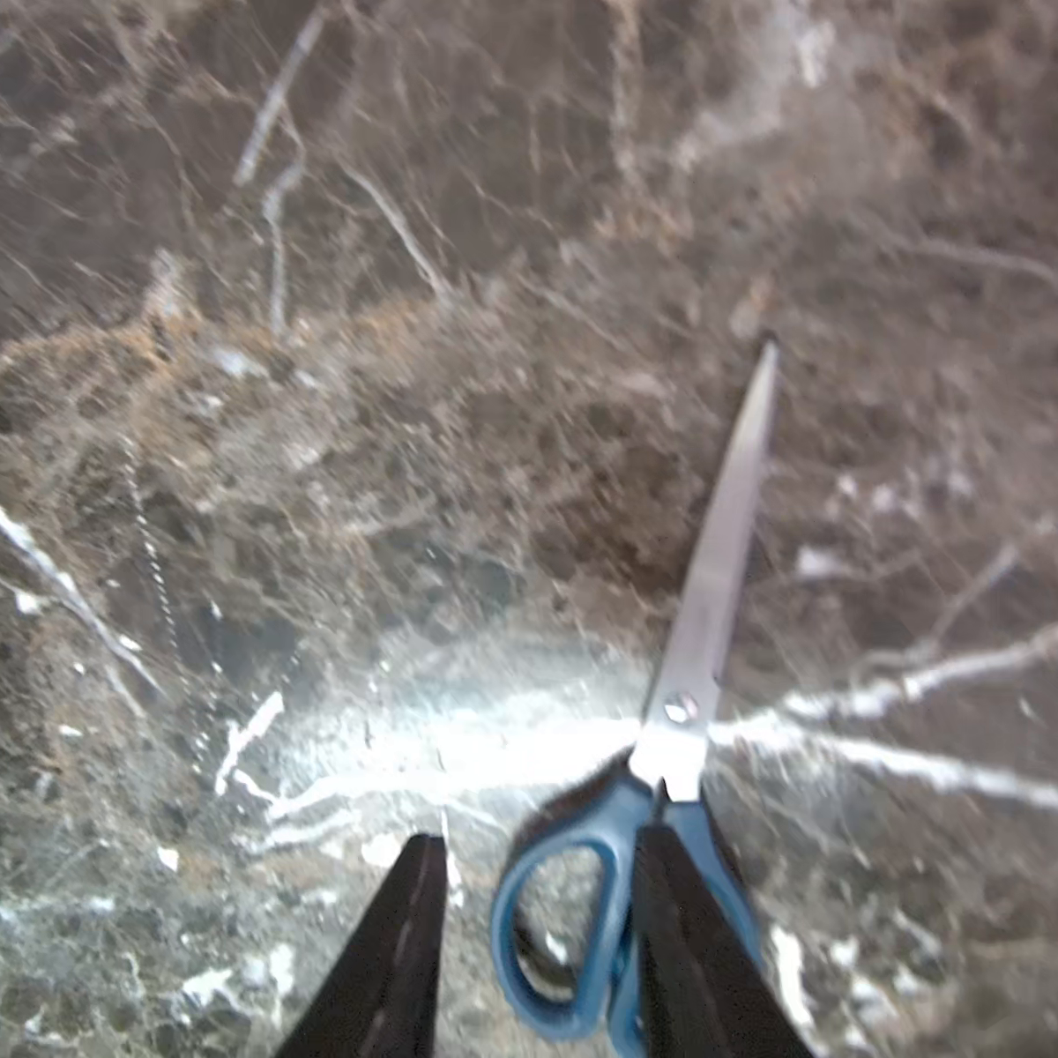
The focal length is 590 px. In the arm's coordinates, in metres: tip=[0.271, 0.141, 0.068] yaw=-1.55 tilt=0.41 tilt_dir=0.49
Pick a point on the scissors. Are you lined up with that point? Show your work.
Scissors: pixel (666, 758)
Going straight down, the gripper lands at: (574, 718)
Gap right in the image ≈ 0.023 m
Gap up in the image ≈ -0.005 m
Image right, in the arm's axes = (cos(yaw), sin(yaw)) = (cos(-1.55), sin(-1.55)) = (0.021, -1.000)
Image up, in the arm's axes = (-sin(yaw), cos(yaw)) = (1.000, 0.021)
Move = gap right × image right + gap up × image up = 0.023 × (0.021, -1.000) + (-0.005) × (1.000, 0.021) = (-0.005, -0.023) m
Goal = tip + move = (0.271, 0.141) + (-0.005, -0.023) = (0.266, 0.118) m
Length of the move = √((-0.005)² + (-0.023)²) = 0.024 m
Lined up (within 0.02 m)? 0.024 ≥ 0.02, so no
